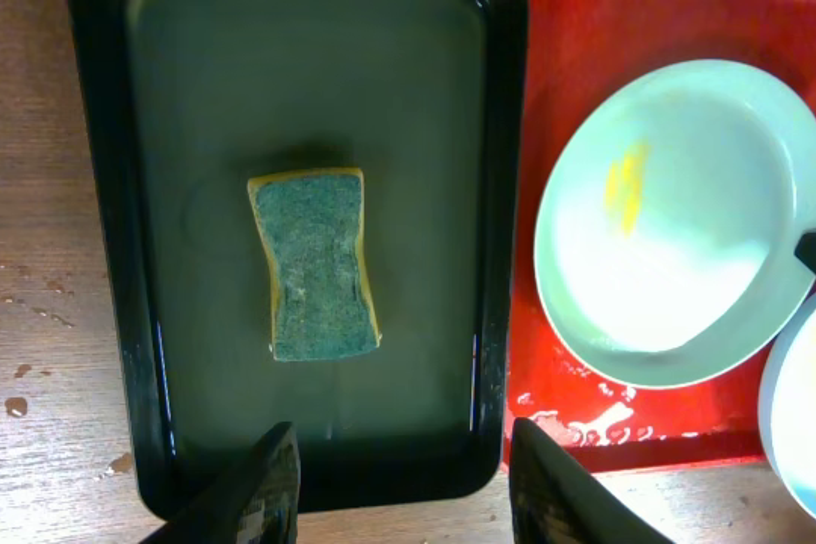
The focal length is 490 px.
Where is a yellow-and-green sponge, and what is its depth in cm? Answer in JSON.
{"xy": [313, 265], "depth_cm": 24.0}
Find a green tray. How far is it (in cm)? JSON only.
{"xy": [150, 302], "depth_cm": 25.1}
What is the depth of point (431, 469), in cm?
29.9
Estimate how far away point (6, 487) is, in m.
0.27
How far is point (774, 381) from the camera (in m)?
0.31
